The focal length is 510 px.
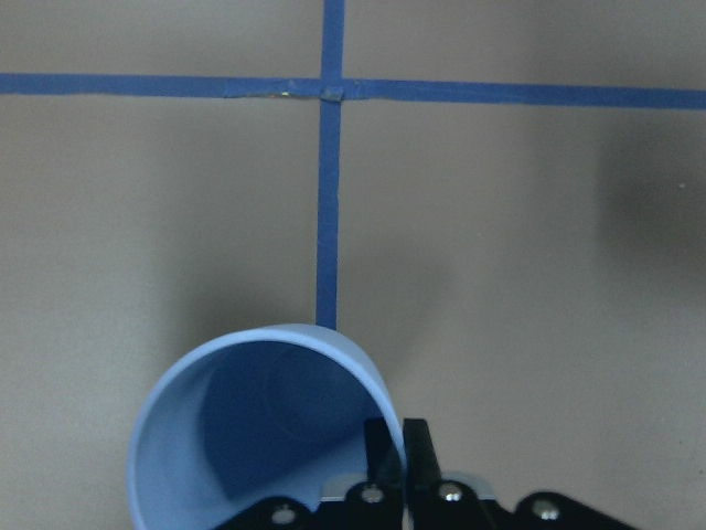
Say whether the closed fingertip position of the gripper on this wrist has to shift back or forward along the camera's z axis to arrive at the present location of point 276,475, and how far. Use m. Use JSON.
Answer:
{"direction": "forward", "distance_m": 0.054}

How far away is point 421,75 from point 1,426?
0.264 m

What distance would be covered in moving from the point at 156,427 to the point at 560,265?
19.6 cm

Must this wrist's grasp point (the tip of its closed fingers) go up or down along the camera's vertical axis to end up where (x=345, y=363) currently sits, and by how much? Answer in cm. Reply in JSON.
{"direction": "up", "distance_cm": 2.8}

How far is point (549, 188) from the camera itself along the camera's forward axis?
25.3cm

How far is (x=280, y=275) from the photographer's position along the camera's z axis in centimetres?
24.8

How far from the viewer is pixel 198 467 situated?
0.187 metres

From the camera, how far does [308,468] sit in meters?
0.222

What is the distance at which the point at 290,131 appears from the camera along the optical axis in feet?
0.802

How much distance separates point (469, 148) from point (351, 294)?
0.300 feet

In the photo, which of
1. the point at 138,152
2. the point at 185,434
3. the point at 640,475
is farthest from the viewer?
the point at 640,475

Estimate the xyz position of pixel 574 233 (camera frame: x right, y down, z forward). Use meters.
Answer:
(0.108, -0.017, 0.254)

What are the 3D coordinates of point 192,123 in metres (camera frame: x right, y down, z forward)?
(-0.077, -0.068, 0.242)

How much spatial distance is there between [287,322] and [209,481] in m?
0.083

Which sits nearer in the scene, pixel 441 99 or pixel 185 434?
pixel 185 434

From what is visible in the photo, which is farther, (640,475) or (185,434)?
(640,475)

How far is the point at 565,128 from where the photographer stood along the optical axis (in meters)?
0.252

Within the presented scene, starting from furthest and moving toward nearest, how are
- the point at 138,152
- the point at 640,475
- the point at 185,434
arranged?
the point at 640,475 > the point at 138,152 > the point at 185,434

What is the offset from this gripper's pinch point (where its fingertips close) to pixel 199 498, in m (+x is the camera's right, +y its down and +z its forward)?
(-0.067, 0.024, 0.019)

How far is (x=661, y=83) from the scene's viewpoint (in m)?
0.253

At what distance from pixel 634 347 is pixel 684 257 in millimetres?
52

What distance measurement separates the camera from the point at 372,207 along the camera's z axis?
0.249 meters

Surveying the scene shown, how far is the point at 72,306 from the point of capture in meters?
0.244

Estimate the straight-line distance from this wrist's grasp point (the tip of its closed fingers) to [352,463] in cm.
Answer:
7.4

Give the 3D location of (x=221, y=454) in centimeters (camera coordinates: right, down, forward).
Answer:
(-5.3, 7.4, 20.2)

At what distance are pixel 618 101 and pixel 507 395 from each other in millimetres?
156
